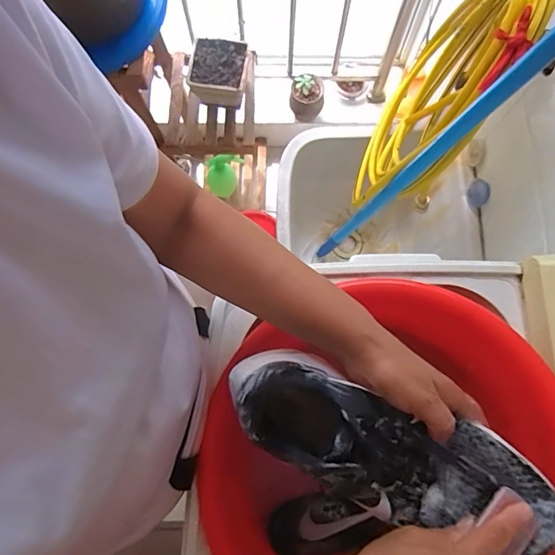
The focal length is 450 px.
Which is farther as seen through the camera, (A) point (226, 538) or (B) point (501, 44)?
(B) point (501, 44)

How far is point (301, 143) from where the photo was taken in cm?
102.6

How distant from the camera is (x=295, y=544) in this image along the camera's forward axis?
20.38 inches

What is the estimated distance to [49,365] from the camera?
240 millimetres

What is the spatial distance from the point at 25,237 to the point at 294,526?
1.485 feet

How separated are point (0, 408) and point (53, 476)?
0.050 meters

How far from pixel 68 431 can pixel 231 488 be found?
0.953 feet

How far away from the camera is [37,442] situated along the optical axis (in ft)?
0.779

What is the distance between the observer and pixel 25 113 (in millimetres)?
216

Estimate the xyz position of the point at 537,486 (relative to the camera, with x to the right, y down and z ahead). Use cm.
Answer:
(21.0, 16.9, 37.0)

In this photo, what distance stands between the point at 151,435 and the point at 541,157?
812 mm

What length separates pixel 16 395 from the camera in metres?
0.228

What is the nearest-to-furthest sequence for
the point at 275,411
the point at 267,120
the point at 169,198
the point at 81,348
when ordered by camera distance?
1. the point at 81,348
2. the point at 169,198
3. the point at 275,411
4. the point at 267,120

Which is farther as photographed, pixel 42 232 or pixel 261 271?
pixel 261 271

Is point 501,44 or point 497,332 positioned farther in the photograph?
point 501,44

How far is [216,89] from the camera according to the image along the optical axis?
36.36 inches

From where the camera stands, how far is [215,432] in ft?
1.649

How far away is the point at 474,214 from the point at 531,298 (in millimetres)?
404

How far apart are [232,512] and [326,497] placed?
0.113 m

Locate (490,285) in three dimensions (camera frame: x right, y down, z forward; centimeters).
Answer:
(24.6, 0.9, 52.4)

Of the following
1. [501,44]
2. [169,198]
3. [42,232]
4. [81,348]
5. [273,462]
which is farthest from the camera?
[501,44]

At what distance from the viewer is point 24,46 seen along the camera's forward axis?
0.683ft

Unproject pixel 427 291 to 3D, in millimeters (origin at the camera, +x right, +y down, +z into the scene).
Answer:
(159, 15, 481)
